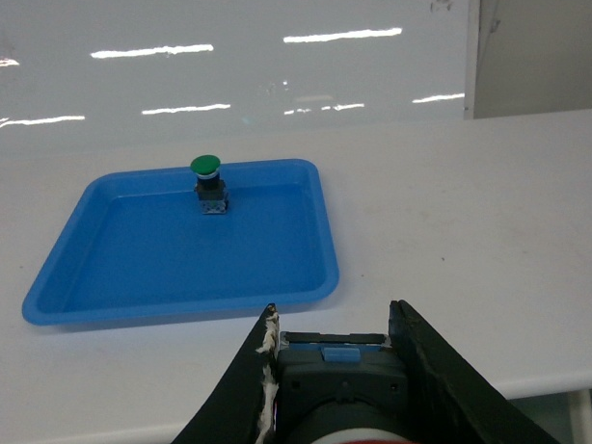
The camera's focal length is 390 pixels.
Query: Work out whether the green button at <207, 178> or the red button at <343, 380> is the more distant one. Tell me briefly.
Result: The green button, it's more distant.
Query: Work out whether point <243, 350> or the blue box at <181, 293> is the more distant one. Tell me briefly.
Result: The blue box at <181, 293>, it's more distant.
Query: Work out whether point <411, 30> or point <239, 407> is the more distant one. Tell me briefly.
Result: Point <411, 30>, it's more distant.
Query: Work out whether point <133, 197> or point <444, 21> is the more distant one. Tell me briefly.
Result: Point <444, 21>, it's more distant.
